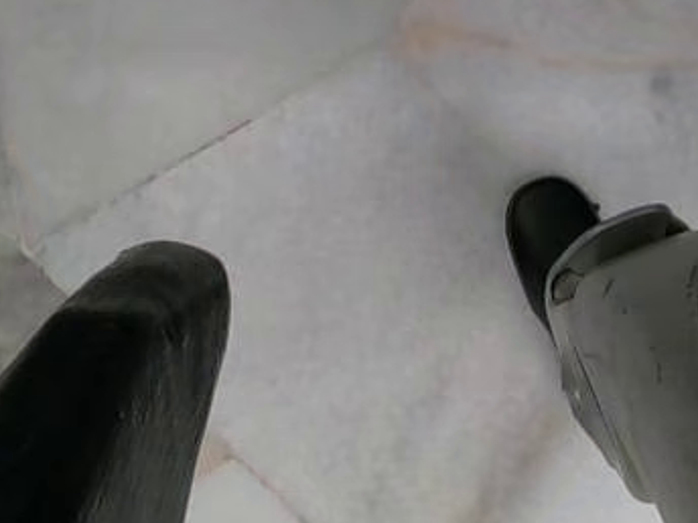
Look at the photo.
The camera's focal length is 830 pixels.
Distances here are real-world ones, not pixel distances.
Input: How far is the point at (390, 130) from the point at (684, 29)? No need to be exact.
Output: A string stretched from the point at (390, 130) to the point at (684, 29) would measure 225 millimetres.
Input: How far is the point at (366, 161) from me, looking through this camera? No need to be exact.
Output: The depth at the point at (366, 161) is 614 millimetres.
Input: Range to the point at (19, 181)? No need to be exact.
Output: The range from the camera to the point at (19, 181) is 651 millimetres.
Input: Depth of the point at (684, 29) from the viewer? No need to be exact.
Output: The camera is separated from the point at (684, 29) by 572 millimetres.
